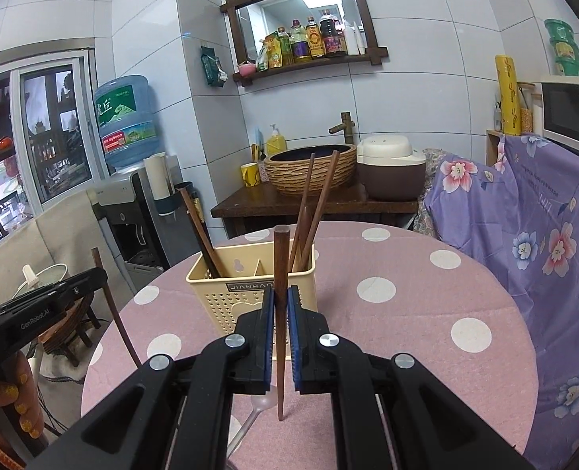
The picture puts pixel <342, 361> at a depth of 7.0 cm.
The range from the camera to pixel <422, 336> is 29.5 cm.
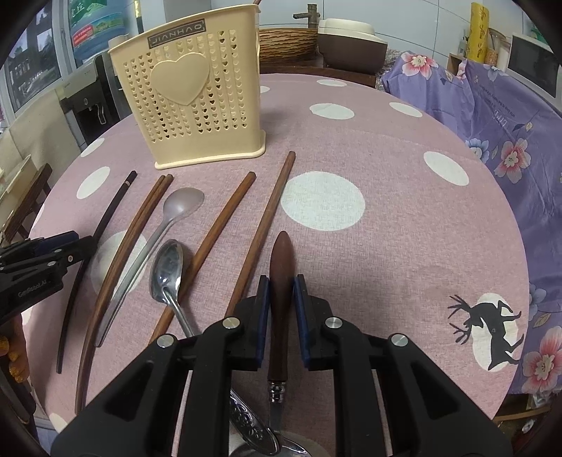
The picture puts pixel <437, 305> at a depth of 11.3 cm.
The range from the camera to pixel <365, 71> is 52.5 cm.
